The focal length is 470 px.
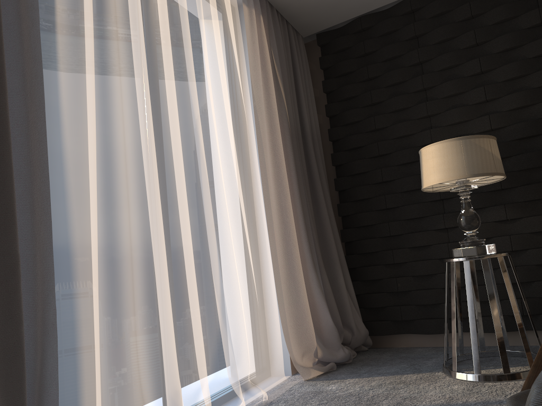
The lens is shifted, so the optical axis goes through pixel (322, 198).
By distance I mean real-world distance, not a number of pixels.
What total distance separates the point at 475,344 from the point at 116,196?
5.91 feet

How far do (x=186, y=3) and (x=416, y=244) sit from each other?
6.79ft

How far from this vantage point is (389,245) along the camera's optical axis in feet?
11.1

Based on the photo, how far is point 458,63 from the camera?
3179mm

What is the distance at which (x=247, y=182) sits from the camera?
265 centimetres

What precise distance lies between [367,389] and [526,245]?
4.46 ft

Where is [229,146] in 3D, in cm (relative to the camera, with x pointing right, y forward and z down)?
(-49, 248, -28)

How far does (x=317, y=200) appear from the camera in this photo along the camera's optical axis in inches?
131

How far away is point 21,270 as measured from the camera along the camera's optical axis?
1.21m

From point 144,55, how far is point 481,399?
2029 mm

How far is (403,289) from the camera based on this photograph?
328 cm

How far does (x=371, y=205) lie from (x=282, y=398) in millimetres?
1551

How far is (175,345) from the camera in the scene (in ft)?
6.24

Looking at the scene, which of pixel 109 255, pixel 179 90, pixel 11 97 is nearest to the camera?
pixel 11 97

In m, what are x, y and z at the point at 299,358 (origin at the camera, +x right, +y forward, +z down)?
(-0.14, 2.79, 0.96)

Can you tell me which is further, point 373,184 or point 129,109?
point 373,184

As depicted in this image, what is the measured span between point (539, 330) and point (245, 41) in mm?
2674

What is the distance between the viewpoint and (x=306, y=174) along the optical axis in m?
3.30

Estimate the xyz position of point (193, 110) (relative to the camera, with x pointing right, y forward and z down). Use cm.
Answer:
(-60, 218, -41)

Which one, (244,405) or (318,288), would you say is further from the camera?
(318,288)

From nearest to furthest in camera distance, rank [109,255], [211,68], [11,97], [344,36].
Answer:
[11,97] < [109,255] < [211,68] < [344,36]

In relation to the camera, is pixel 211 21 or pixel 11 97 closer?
pixel 11 97

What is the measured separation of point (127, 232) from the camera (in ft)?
5.53
